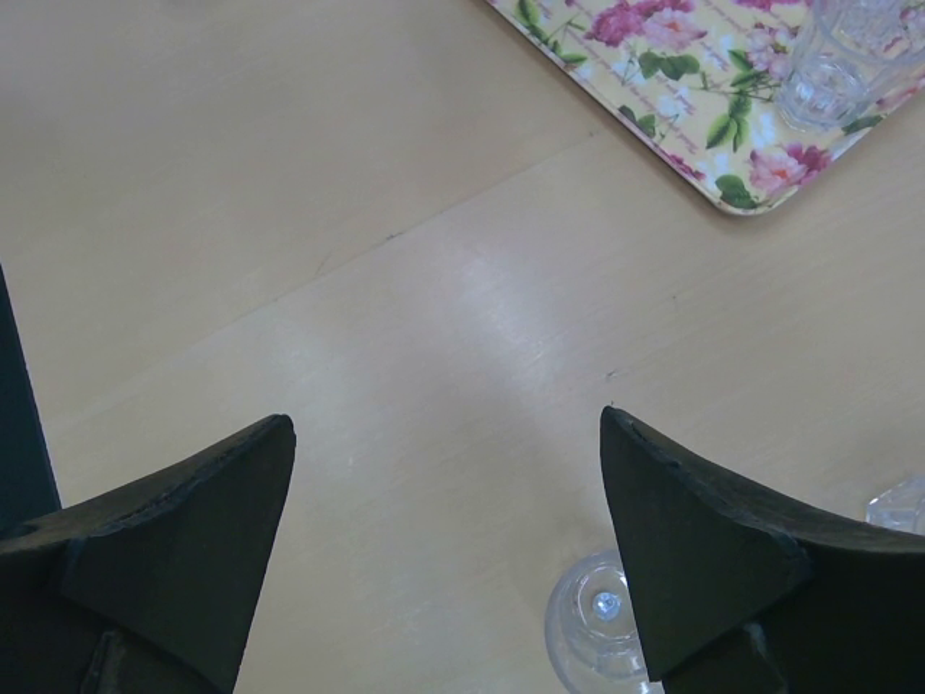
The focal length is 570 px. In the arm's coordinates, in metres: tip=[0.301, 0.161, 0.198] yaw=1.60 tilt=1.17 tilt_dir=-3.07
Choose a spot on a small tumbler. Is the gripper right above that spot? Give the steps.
Small tumbler: pixel (859, 51)
Going straight down, the gripper lands at: (496, 476)
Error right in the picture ≈ 0.222 m
Error up in the picture ≈ 0.237 m
Picture right, in the arm's axes = (cos(yaw), sin(yaw)) = (cos(1.60), sin(1.60)) = (-0.029, 1.000)
Picture up, in the arm's axes = (-sin(yaw), cos(yaw)) = (-1.000, -0.029)
Move = error right · picture right + error up · picture up = 0.222 · (-0.029, 1.000) + 0.237 · (-1.000, -0.029) = (-0.243, 0.215) m
New position = tip + move = (0.301, 0.161) + (-0.243, 0.215) = (0.058, 0.376) m
Distance to move = √((-0.243)² + 0.215²) = 0.324 m
Lined up (within 0.02 m)? 0.324 ≥ 0.02, so no
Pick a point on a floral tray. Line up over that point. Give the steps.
Floral tray: pixel (688, 73)
Going straight down, the gripper lands at: (496, 476)
Error right in the picture ≈ 0.127 m
Error up in the picture ≈ 0.239 m
Picture right, in the arm's axes = (cos(yaw), sin(yaw)) = (cos(1.60), sin(1.60)) = (-0.029, 1.000)
Picture up, in the arm's axes = (-sin(yaw), cos(yaw)) = (-1.000, -0.029)
Move = error right · picture right + error up · picture up = 0.127 · (-0.029, 1.000) + 0.239 · (-1.000, -0.029) = (-0.243, 0.120) m
New position = tip + move = (0.301, 0.161) + (-0.243, 0.120) = (0.058, 0.281) m
Distance to move = √((-0.243)² + 0.120²) = 0.271 m
Lined up before moving (within 0.02 m)? 0.271 ≥ 0.02, so no
